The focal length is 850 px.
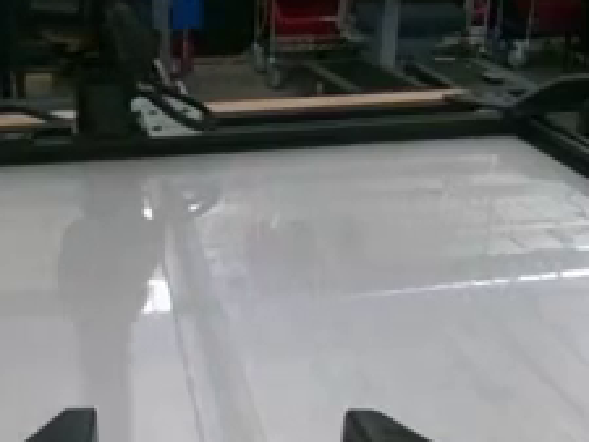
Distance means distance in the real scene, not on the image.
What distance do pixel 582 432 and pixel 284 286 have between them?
18.7 centimetres

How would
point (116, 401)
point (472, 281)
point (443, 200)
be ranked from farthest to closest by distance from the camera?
1. point (443, 200)
2. point (472, 281)
3. point (116, 401)

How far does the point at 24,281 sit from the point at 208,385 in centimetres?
16.6

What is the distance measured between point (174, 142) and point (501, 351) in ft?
1.289

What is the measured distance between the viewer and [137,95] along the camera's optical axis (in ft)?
2.464

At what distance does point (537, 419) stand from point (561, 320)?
10.1 cm

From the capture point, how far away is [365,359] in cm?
43.1

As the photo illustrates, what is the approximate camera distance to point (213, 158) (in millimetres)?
735

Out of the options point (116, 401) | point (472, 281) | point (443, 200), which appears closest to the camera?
point (116, 401)

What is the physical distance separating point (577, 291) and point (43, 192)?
0.387 meters

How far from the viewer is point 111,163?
2.378ft

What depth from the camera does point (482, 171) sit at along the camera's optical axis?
2.332 ft

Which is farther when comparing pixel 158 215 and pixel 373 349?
pixel 158 215

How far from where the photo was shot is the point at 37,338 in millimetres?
437

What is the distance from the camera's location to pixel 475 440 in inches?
14.61

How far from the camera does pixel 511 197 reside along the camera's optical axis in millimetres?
658

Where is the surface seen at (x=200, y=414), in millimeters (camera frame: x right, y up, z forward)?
(-43, -88, 379)

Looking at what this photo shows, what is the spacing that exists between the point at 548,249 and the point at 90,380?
0.309m

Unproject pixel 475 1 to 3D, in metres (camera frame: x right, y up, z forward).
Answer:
(0.707, 0.885, 3.714)

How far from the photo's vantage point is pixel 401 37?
345.8cm

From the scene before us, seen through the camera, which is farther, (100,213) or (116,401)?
(100,213)

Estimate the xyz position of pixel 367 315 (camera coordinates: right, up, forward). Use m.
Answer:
(0.038, -0.052, 0.474)

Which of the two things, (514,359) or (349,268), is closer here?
(514,359)
